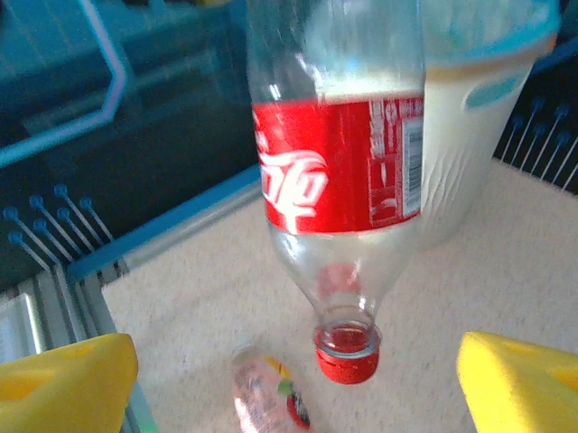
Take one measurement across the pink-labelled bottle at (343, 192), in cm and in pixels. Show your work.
Actual size ≈ 6.0 cm
Edge pixels: (263, 192), (420, 192)
Apparent size = 420 - 263 = 157 px
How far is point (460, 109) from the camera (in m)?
0.344
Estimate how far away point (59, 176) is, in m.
0.534
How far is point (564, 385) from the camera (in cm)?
6.5
